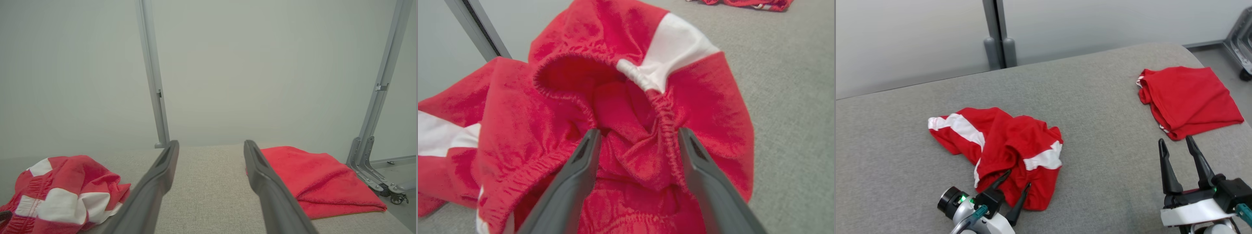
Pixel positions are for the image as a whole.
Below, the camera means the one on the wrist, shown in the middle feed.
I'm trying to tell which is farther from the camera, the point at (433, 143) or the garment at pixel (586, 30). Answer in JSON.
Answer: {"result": "point at (433, 143)"}
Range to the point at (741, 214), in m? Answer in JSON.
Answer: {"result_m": 0.057}
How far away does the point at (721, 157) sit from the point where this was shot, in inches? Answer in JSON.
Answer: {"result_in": 4.4}
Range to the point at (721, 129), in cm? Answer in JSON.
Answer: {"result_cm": 11.2}
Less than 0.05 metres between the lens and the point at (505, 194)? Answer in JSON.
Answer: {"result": false}
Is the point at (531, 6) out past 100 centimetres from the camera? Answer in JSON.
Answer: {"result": false}
